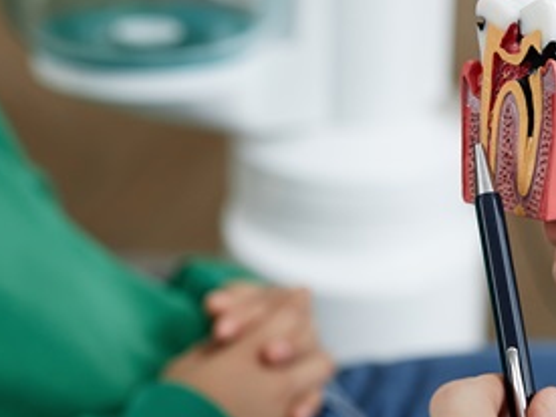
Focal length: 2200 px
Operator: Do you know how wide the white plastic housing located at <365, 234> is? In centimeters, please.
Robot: 21.0cm, roughly.
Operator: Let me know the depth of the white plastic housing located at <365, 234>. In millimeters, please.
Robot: 1486mm, roughly.
